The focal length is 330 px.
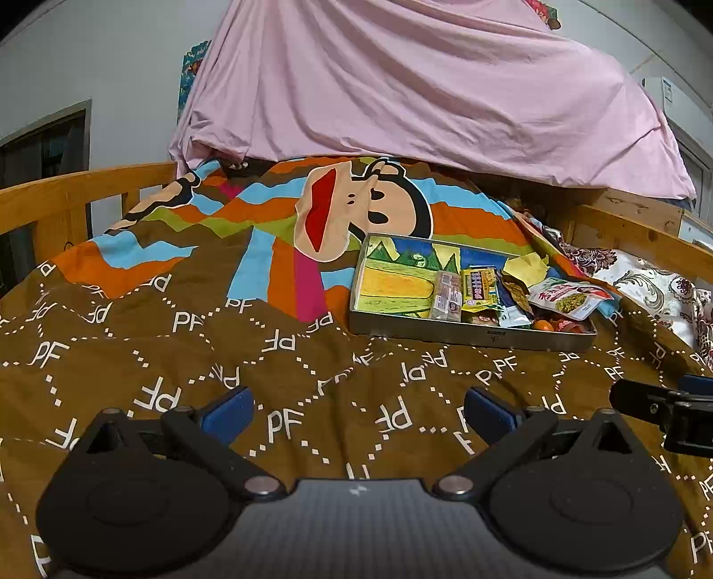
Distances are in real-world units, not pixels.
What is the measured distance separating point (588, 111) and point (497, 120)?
286 mm

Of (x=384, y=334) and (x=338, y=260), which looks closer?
(x=384, y=334)

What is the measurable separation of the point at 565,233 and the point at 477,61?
0.55m

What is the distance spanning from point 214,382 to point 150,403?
0.188 feet

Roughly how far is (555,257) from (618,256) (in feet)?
0.53

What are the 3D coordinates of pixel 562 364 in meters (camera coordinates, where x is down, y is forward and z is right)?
(0.071, 0.360, 0.258)

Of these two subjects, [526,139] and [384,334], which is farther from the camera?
[526,139]

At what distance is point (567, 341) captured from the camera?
381 mm

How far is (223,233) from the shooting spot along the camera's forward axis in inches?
18.39

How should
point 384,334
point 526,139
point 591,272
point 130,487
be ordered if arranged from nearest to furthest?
point 130,487 → point 384,334 → point 591,272 → point 526,139

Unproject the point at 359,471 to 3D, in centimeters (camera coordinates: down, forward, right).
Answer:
(10.3, 19.1, 0.0)

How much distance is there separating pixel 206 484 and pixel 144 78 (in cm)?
144.8

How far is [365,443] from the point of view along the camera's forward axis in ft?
0.72

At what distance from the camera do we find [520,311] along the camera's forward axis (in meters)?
0.41

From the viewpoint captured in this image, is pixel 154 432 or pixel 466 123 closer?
pixel 154 432

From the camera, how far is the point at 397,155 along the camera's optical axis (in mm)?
761

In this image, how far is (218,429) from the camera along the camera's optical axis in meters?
0.10

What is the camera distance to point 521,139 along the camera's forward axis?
2.270 feet

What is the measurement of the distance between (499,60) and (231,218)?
80.5 cm

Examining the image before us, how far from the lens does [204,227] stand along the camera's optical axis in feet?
1.51

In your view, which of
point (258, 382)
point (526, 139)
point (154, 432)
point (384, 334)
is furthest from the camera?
point (526, 139)

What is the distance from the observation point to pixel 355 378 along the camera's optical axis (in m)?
0.29

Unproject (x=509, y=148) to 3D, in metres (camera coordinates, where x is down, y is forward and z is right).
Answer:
(-0.412, 0.714, 0.384)
